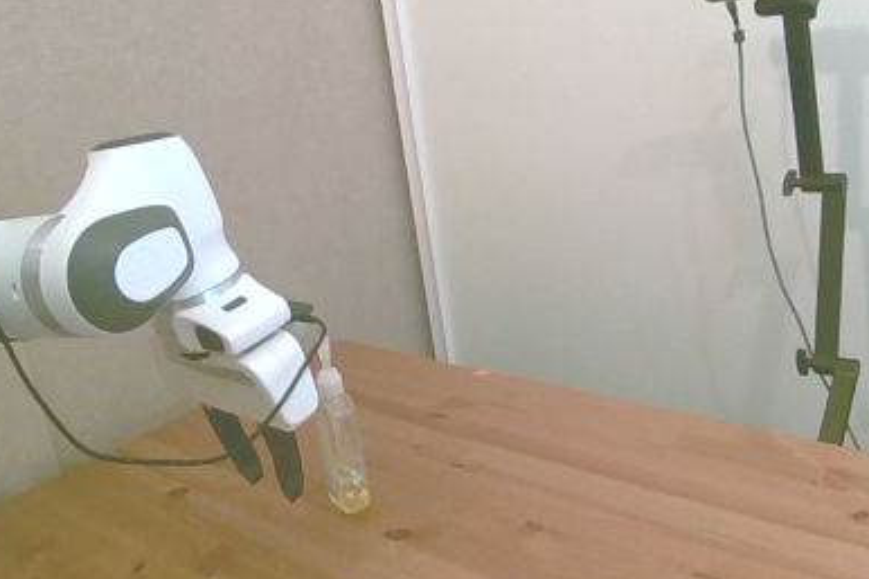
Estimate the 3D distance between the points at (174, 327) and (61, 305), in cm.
11.6
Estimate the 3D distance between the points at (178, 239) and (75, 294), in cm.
8.8
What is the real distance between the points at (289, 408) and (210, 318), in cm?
9.6
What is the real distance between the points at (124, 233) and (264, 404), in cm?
18.7
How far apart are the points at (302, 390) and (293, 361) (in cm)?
2.6
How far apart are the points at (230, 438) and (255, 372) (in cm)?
16.3
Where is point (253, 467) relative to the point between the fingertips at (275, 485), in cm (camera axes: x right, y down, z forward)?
-2.6, -1.2, 2.0
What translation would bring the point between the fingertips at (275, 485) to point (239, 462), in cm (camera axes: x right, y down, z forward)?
-3.6, -1.9, 0.9
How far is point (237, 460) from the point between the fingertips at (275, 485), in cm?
4.4
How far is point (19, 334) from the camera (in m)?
0.673
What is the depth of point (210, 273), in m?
0.727
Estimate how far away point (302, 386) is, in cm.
73.0
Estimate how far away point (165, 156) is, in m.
0.693
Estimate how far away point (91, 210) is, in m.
0.645
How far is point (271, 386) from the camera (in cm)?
71.0
